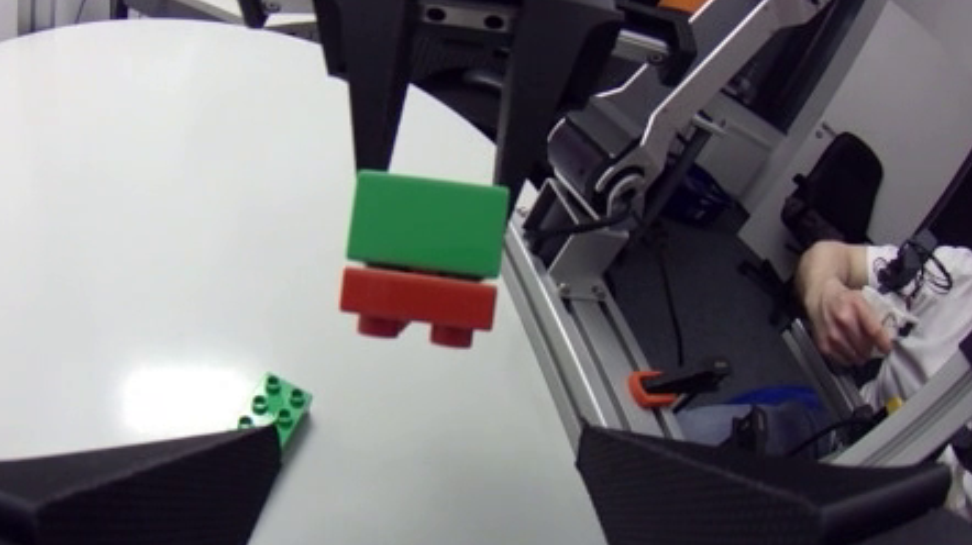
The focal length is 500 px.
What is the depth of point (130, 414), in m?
0.25
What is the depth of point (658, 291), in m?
1.85
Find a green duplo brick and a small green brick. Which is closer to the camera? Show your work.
Green duplo brick: pixel (427, 223), depth ≈ 9.9 cm
Small green brick: pixel (280, 403), depth ≈ 27.2 cm
Comparison: 9.9 < 27.2
Closer: green duplo brick
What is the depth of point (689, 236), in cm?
236.8
